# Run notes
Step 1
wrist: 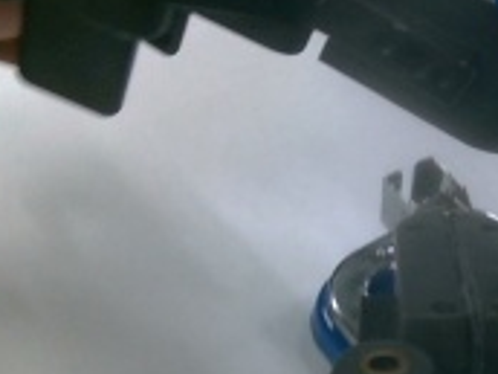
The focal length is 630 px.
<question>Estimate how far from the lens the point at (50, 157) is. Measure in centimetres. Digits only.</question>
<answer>22.9</answer>
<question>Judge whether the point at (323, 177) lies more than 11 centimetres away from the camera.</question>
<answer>Yes.</answer>
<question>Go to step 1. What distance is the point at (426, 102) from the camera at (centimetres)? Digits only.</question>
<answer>10.1</answer>
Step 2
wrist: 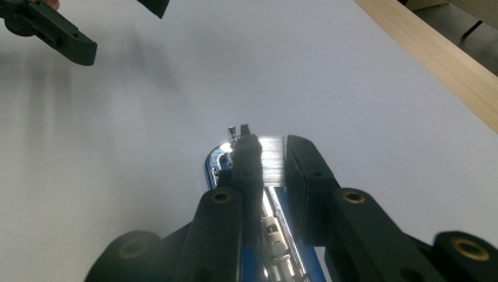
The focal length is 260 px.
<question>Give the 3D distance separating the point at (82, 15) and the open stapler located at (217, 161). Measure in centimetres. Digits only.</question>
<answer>30.0</answer>
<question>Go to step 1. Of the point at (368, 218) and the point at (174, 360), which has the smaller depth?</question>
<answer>point at (174, 360)</answer>
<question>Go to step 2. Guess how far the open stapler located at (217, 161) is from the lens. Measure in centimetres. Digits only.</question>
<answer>19.1</answer>
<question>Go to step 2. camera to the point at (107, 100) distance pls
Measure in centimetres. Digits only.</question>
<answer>24.7</answer>
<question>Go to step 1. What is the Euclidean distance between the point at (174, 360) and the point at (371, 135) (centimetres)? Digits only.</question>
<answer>10.2</answer>
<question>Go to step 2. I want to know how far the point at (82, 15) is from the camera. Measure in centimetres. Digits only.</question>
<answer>33.2</answer>
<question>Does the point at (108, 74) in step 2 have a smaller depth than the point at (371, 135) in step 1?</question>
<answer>No.</answer>
